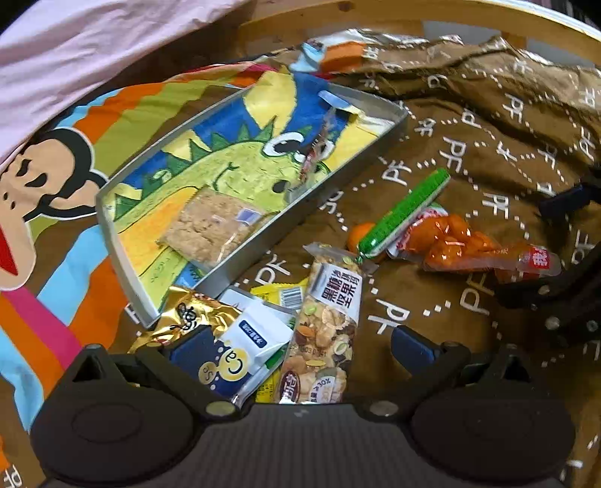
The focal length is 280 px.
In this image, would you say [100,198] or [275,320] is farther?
[100,198]

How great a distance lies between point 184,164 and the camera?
0.347m

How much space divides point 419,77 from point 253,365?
382 mm

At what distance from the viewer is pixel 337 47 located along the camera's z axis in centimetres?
36.1

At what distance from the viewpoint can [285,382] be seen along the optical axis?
13.4 cm

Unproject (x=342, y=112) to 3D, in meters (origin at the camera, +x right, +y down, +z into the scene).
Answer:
(0.054, -0.203, 0.341)

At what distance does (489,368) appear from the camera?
69mm

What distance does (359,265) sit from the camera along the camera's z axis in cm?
19.6

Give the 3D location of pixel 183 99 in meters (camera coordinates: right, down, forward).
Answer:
(-0.202, -0.273, 0.384)

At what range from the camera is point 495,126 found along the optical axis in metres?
0.248

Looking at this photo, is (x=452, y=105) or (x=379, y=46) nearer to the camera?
(x=452, y=105)

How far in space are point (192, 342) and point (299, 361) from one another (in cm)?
5.9

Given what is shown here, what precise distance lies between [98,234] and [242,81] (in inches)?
14.15

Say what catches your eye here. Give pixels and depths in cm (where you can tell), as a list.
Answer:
- oat bar [210,229]: 24.9 cm
- small wrapped snack [316,150]: 30.5 cm
- striped monkey-print cloth [56,210]
- nut bar [327,323]: 15.8 cm
- green sausage stick [406,210]: 20.2 cm
- orange snack pack [466,244]: 16.8 cm

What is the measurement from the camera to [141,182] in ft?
1.113

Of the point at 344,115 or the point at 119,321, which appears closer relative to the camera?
the point at 119,321

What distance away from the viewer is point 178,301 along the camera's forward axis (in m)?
0.191

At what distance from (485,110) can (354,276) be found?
0.275m
